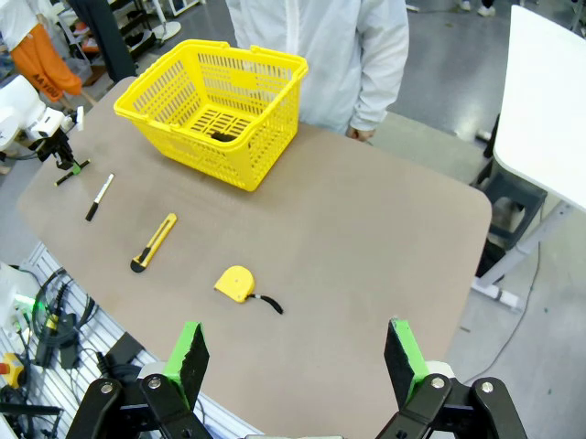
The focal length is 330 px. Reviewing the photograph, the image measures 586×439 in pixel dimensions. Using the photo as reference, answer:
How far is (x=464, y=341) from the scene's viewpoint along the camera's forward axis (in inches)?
51.50

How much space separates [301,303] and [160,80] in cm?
58.1

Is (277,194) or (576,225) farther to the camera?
(576,225)

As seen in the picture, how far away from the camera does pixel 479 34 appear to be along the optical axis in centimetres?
235.8

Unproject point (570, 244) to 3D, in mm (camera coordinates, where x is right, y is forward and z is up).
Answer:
(1557, 1408, -95)

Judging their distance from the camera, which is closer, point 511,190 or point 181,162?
point 181,162

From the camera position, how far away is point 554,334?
1.22 m

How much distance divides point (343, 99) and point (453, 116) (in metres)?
1.53

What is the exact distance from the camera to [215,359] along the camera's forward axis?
1.728 feet

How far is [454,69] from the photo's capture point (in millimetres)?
2125

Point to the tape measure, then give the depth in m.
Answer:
[236, 282], 0.567 m

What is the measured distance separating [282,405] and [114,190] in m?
0.62

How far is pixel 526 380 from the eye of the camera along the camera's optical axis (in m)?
1.16

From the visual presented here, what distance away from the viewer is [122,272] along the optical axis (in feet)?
2.06

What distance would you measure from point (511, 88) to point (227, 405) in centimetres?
107.1

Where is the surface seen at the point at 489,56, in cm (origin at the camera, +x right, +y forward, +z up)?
(164.2, 219.6, 144.0)

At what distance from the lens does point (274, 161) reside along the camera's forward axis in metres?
0.69

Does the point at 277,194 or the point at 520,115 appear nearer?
the point at 277,194
